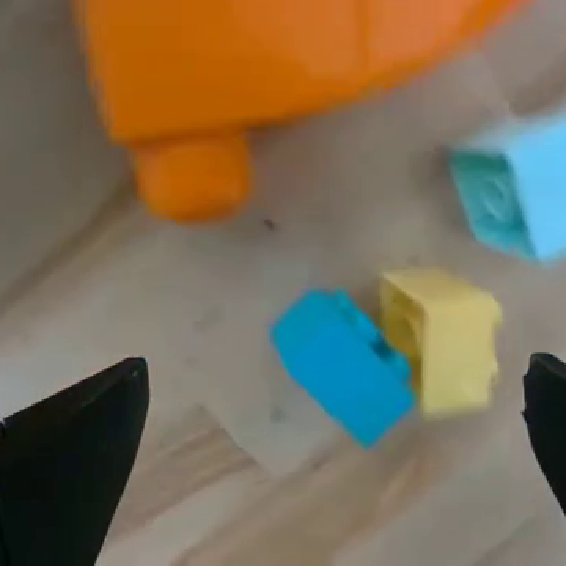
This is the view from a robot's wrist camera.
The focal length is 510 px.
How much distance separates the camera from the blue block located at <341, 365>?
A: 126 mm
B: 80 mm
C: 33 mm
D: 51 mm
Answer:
A
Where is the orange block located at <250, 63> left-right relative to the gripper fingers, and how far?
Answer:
left 17 mm
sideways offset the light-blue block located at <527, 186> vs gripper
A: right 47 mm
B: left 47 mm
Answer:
A
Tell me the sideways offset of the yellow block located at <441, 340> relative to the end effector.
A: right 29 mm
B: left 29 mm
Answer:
A
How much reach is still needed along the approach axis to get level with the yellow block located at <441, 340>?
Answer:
21 mm
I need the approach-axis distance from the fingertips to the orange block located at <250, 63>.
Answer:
14 mm
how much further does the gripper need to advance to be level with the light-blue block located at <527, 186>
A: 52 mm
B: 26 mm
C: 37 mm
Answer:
B
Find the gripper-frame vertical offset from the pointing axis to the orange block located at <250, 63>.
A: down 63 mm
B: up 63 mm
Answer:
B
